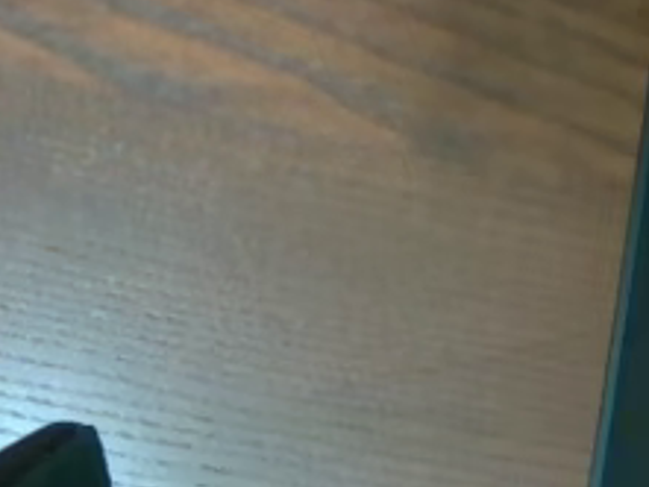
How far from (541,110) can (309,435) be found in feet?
0.375

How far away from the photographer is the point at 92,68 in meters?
0.272

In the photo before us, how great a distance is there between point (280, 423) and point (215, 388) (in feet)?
0.067

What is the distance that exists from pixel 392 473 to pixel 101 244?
0.103 m

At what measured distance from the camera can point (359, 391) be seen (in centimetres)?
27.9

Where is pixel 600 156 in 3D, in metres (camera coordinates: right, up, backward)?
(0.082, 0.025, -0.275)

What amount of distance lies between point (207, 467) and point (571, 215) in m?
0.124

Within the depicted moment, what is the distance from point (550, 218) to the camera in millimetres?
277

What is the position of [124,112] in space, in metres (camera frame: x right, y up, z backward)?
(-0.053, 0.036, -0.273)

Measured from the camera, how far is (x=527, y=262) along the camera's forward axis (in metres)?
0.277

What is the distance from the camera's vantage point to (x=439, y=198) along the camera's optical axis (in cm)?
27.6

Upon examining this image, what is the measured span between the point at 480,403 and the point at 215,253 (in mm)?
87

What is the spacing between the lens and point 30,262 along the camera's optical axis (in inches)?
10.85

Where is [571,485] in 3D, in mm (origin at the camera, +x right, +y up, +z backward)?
(73, -72, -282)

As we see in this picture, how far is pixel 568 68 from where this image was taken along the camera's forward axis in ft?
0.898

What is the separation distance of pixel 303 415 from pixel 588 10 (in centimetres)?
14.4

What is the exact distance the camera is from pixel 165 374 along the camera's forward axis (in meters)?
0.278

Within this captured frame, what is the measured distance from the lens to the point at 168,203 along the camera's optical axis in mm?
275
